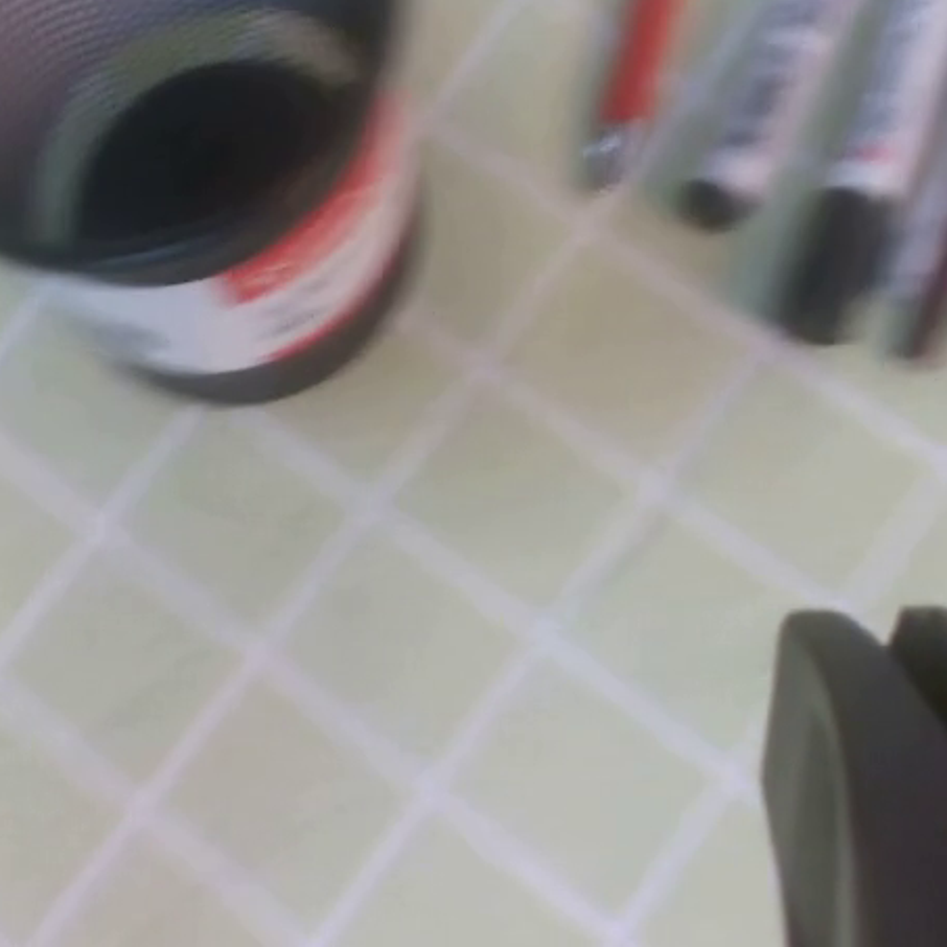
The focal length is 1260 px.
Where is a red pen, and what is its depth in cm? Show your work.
Location: (647, 28)
Opposite edges: (612, 57), (663, 71)
Size in pixels = √((663 - 612)² + (71 - 57)²) = 53 px
True size ≈ 1.2 cm
Distance from the camera = focal length · true size / size in pixels = 1260 · 1.2 / 53 = 28.5 cm
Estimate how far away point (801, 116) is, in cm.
28.9
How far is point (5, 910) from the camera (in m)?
0.270
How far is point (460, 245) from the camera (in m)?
0.291
